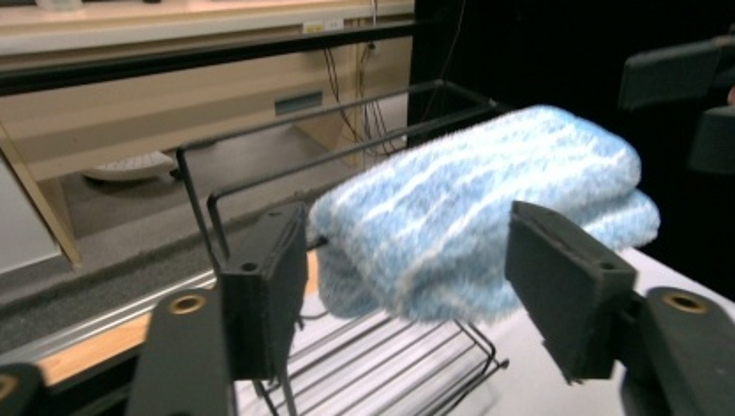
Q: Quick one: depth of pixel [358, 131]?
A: Around 175.0 cm.
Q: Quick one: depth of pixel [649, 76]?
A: Around 18.9 cm.
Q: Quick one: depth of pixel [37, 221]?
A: Around 113.5 cm.
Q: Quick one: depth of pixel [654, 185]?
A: Around 109.1 cm.
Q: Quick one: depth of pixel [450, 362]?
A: Around 39.5 cm.
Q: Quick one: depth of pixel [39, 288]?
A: Around 120.3 cm.
